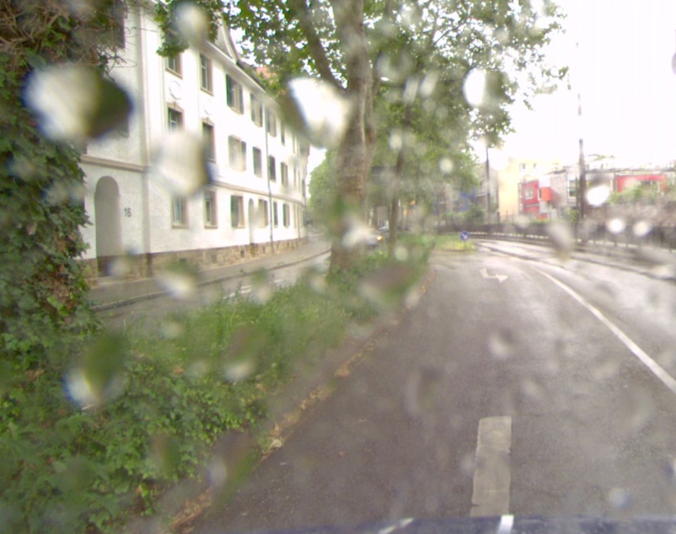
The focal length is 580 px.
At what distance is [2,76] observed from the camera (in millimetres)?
3681

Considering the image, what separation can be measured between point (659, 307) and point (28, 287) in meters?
8.93

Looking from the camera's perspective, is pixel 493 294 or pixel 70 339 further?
pixel 493 294

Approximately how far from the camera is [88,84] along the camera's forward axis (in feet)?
14.0

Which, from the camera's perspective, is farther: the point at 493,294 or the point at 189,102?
the point at 189,102

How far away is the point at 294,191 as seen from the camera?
46132 mm

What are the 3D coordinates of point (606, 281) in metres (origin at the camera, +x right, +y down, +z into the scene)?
(6.64, 0.42, 13.30)

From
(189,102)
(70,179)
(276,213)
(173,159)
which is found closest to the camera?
(70,179)

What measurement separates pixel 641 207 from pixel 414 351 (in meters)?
39.0

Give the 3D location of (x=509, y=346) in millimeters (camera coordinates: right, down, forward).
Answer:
(2232, 1054, 7328)

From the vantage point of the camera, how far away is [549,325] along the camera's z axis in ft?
28.1

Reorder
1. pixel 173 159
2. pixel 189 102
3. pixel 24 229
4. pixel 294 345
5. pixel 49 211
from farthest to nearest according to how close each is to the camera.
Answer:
pixel 189 102
pixel 173 159
pixel 294 345
pixel 49 211
pixel 24 229

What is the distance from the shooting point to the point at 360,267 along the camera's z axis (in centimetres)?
1116

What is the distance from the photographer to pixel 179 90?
24875 millimetres

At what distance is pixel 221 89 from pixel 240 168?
4.27 metres

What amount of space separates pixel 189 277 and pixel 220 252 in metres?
5.38

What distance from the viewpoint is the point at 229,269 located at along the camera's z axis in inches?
1070

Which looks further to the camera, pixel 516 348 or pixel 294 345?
pixel 516 348

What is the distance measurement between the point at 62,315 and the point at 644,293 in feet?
34.0

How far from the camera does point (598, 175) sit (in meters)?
69.8

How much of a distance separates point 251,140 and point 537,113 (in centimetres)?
1963

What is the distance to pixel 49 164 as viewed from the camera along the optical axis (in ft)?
13.5

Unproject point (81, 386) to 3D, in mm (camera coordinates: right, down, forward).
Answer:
(-1361, 663, 3936)
